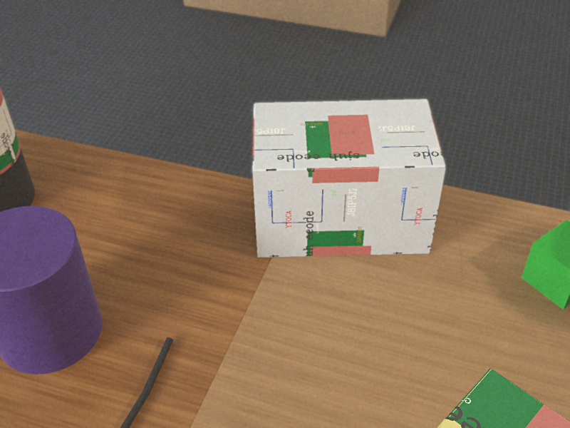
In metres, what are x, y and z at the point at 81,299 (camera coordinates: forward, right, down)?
(0.397, -0.111, 0.046)

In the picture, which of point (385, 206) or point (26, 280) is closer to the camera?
point (26, 280)

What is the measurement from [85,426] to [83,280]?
7.8 centimetres

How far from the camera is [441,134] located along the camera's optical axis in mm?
1880

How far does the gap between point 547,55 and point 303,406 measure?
1984 mm

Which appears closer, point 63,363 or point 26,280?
point 26,280

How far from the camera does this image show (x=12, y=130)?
18.80 inches

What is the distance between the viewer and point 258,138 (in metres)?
0.440

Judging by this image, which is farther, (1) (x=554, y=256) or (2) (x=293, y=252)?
(2) (x=293, y=252)

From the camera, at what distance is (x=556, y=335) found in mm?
425

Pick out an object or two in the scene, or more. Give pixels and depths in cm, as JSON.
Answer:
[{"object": "cylinder", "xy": [44, 292], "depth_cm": 37.0}]

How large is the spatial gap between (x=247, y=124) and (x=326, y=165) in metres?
1.519

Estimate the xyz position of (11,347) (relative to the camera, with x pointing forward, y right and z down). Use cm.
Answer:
(39.5, -14.9, 7.2)

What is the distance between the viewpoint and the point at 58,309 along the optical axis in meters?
0.383

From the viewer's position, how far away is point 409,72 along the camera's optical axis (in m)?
2.085

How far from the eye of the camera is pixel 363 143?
0.435 m

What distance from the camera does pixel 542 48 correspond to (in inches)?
85.23

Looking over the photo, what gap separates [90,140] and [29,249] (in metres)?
1.559
